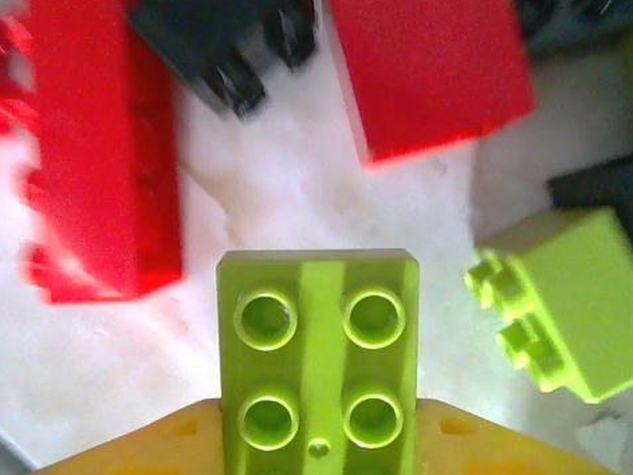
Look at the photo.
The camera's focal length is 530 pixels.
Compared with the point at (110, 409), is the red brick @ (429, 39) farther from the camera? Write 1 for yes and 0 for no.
0
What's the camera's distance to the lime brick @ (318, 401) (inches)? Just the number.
3.0
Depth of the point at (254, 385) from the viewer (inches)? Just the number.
3.0
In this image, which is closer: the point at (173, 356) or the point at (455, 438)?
point at (455, 438)
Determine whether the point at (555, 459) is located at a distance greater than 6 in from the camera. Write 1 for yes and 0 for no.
0
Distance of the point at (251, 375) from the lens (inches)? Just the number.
3.0
